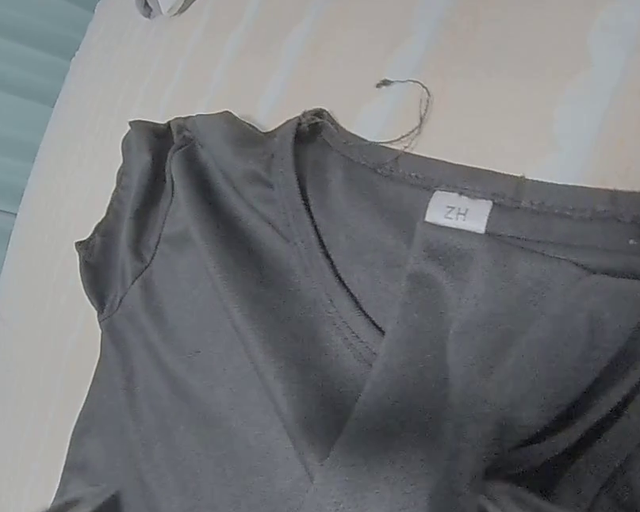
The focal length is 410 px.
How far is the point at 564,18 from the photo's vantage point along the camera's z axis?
0.116 m

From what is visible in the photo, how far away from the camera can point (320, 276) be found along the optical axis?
15.5cm

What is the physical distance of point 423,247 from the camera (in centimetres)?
12.9

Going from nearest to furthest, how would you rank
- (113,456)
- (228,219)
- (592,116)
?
(592,116)
(228,219)
(113,456)

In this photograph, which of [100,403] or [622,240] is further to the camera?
[100,403]

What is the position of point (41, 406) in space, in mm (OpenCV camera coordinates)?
(-364, 195, 444)

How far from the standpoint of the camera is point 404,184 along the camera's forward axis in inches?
5.61

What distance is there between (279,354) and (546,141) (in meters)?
0.114

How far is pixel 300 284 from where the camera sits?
161 mm

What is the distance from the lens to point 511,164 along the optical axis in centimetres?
12.1

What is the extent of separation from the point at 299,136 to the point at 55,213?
0.604m

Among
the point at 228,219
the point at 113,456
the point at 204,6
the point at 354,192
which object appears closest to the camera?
the point at 354,192

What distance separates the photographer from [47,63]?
3.767 ft

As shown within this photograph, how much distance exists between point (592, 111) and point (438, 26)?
0.073m

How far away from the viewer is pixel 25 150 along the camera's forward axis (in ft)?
4.046

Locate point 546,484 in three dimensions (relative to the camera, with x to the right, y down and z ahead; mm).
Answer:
(56, 54, 85)

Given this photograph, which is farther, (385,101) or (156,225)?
(156,225)

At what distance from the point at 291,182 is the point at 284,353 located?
67 millimetres

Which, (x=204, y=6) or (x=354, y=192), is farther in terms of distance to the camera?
(x=204, y=6)

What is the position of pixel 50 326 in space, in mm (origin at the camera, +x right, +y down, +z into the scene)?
(-354, 89, 467)

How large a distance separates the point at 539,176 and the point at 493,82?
39 mm

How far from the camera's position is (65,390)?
0.366 metres

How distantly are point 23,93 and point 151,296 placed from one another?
140.2 cm
